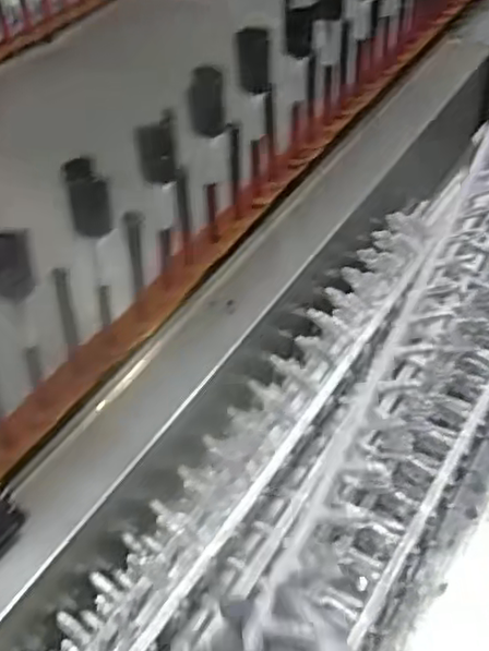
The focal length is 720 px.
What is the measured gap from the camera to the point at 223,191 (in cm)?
85.4

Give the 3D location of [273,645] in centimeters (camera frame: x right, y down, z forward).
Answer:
(1.9, 21.4, 49.1)

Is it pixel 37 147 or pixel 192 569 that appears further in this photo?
pixel 37 147

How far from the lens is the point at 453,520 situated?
842 millimetres

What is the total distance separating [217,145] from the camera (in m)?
0.797

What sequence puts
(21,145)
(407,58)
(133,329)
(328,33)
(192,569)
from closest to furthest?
(192,569)
(133,329)
(328,33)
(21,145)
(407,58)

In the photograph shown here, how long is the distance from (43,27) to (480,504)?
3.645ft

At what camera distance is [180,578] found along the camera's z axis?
26.79 inches

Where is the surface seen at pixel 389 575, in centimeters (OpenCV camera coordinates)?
(14.2, 24.5, 72.0)

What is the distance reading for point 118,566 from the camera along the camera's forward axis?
723 mm

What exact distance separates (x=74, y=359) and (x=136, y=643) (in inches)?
11.00

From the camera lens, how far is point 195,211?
2.665 ft

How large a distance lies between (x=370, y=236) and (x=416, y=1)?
44.0 centimetres

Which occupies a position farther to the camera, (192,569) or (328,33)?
(328,33)

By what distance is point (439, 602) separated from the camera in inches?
31.05

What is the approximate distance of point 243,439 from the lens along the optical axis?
0.798 metres

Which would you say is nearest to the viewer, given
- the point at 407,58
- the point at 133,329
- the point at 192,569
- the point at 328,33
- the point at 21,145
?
the point at 192,569

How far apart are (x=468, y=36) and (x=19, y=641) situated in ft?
3.808

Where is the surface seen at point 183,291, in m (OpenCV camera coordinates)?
(-0.072, -0.040, 0.846)

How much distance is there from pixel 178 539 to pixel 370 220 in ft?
1.735

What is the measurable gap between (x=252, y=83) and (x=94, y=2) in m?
0.778

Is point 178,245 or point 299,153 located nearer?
point 178,245

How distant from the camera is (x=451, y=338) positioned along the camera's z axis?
0.896m
